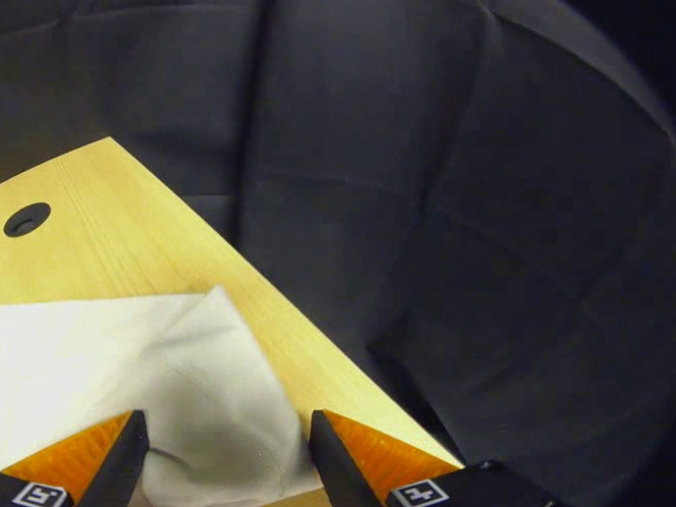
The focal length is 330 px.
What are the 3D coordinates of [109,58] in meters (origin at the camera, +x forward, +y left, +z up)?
(0.256, 0.236, 0.282)

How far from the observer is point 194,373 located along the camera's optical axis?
146 millimetres

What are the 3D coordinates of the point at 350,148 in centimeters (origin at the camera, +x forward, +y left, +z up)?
(40.9, -2.5, 15.3)

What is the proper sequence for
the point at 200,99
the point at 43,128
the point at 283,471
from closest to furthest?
the point at 283,471
the point at 43,128
the point at 200,99

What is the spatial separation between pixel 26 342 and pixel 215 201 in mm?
389

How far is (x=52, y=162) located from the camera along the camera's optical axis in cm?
27.4

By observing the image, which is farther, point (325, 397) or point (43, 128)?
point (43, 128)

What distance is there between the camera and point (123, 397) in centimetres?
12.7

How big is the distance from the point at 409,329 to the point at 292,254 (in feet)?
0.860

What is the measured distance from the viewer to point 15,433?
0.085 metres

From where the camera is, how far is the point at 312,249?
0.526 m

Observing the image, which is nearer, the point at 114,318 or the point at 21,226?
the point at 114,318

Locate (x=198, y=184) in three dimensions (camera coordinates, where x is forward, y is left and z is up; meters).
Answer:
(0.451, 0.204, 0.122)

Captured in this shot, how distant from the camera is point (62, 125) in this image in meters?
0.269

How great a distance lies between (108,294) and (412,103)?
0.396 metres

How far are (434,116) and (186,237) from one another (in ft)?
1.108

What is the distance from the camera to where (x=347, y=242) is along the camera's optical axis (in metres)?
0.512

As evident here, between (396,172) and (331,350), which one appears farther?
(396,172)

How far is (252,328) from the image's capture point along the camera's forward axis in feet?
0.599

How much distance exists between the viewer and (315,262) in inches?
21.36

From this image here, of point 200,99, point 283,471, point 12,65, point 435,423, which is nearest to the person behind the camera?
point 283,471

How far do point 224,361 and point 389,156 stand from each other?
35.6cm

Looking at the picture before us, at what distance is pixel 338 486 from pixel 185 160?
46.4 centimetres
